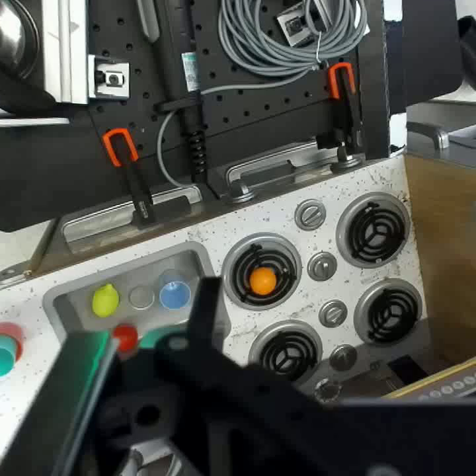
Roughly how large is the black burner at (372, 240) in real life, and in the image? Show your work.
Actual size ≈ 9.8 cm
Endpoints: (363, 261), (386, 209)
Size in the image = sqrt((386 - 363)^2 + (261 - 209)^2) = 57 px
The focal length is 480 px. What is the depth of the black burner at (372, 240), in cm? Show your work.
Distance from the camera = focal length * actual size / size in the image = 480 * 9.8 / 57 = 82.5 cm
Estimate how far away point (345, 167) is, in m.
0.804
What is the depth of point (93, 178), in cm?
54.8
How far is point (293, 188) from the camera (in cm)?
78.4
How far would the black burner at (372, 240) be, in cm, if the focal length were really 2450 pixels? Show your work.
Distance from the camera = focal length * actual size / size in the image = 2450 * 9.8 / 57 = 421.2 cm
